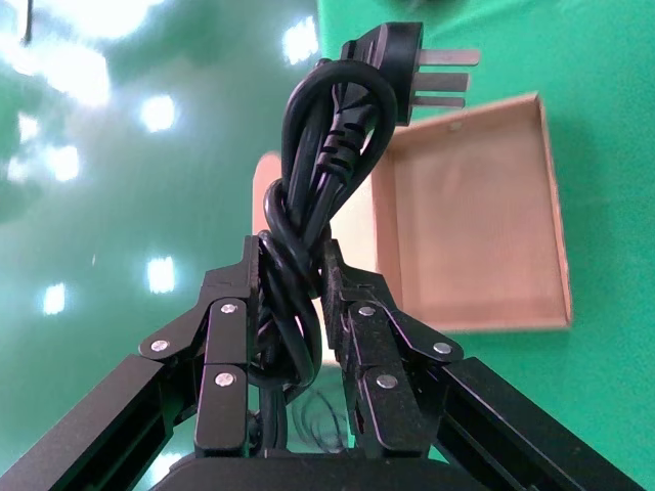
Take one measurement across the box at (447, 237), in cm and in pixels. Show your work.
Physical size ≈ 23.7 cm
Endpoints: (431, 119), (461, 330)
Apparent size = sqrt((461 - 431)^2 + (330 - 119)^2) = 213 px
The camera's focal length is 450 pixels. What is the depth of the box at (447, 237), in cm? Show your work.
Distance = focal length * physical size / apparent size = 450 * 23.7 / 213 = 50.1 cm
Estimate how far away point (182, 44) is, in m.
0.793
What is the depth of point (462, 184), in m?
0.508
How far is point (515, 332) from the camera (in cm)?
45.4
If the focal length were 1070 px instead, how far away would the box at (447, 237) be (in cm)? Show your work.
Distance = focal length * physical size / apparent size = 1070 * 23.7 / 213 = 119.1 cm
